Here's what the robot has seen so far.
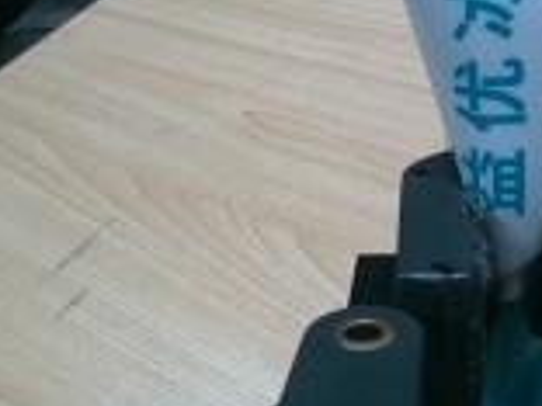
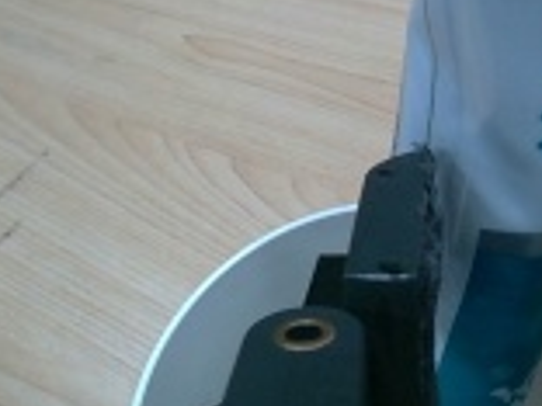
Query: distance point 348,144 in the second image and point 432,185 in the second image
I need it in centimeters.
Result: Approx. 19.7 centimeters
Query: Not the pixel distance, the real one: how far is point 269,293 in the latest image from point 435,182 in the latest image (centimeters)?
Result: Approx. 5.5 centimeters
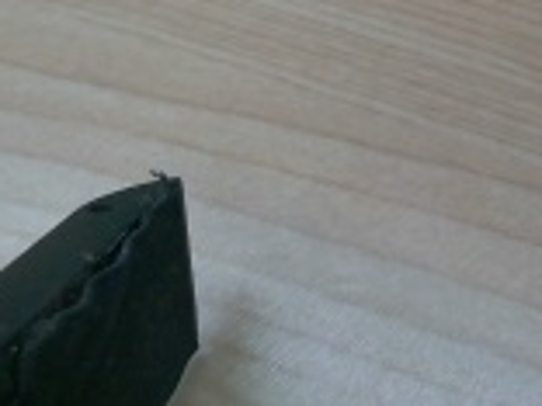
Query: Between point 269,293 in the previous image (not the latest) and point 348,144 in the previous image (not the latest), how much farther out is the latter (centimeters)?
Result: Approx. 14.7 centimeters
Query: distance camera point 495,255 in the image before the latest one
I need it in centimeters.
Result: Approx. 9.0 centimeters
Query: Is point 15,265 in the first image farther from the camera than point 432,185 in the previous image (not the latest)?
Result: Yes
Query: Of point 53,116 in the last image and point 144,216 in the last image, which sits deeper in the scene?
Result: Point 53,116 in the last image
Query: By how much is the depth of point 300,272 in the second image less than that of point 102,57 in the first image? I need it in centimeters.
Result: 30.1 centimeters
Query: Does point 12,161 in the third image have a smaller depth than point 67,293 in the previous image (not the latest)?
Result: Yes
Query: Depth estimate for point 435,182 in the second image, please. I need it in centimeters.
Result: Approx. 9.4 centimeters
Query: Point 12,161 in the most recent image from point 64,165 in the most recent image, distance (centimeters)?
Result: Approx. 0.8 centimeters
